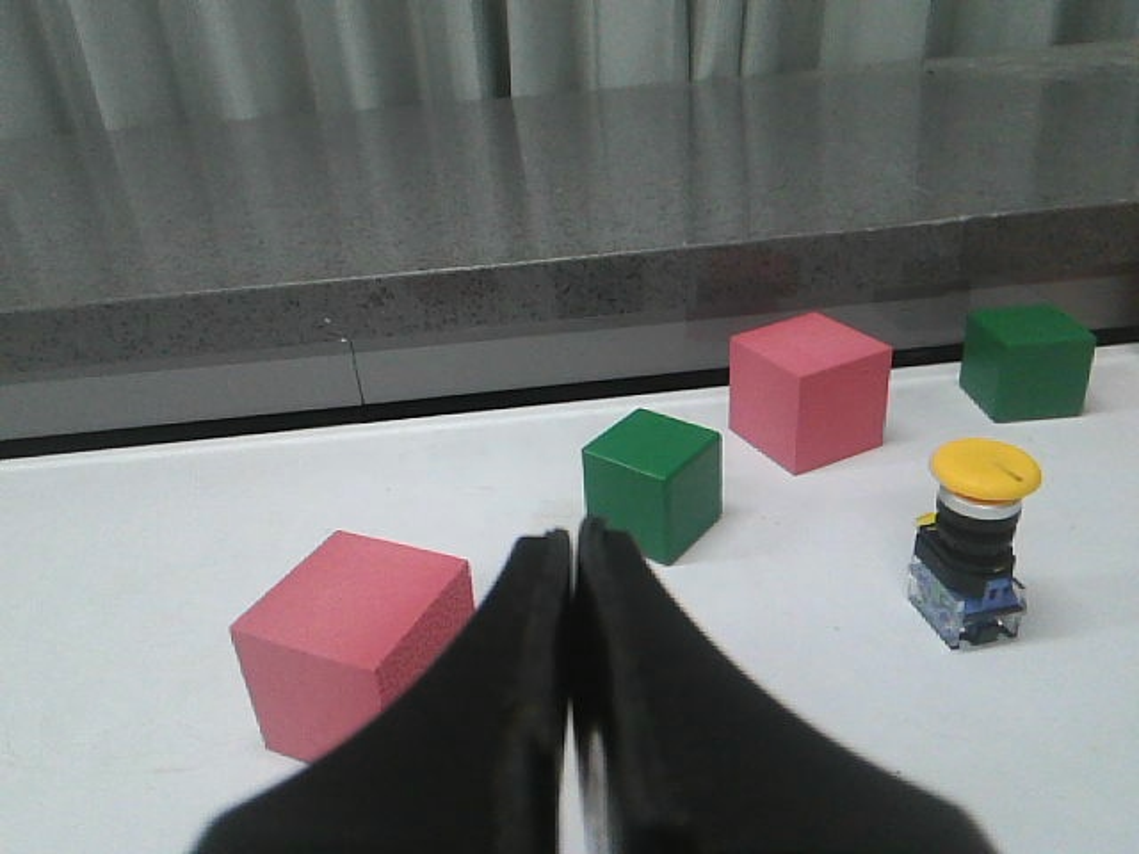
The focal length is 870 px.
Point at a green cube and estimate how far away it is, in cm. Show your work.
Location: (654, 483)
Endpoints: (652, 411), (652, 559)
Size in the image = 559 − 411 = 148 px
Physical size ≈ 7.2 cm
Distance = focal length × physical size ÷ size in the image = 870 × 7.2 ÷ 148 = 42.3 cm
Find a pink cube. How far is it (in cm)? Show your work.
Location: (353, 637)
Endpoints: (255, 713), (435, 551)
Size in the image = √((435 − 255)² + (713 − 551)²) = 242 px
Physical size ≈ 8.4 cm
Distance = focal length × physical size ÷ size in the image = 870 × 8.4 ÷ 242 = 30.2 cm
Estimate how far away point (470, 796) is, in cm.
5.7
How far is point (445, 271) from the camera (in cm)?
50.8
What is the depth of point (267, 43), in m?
1.016
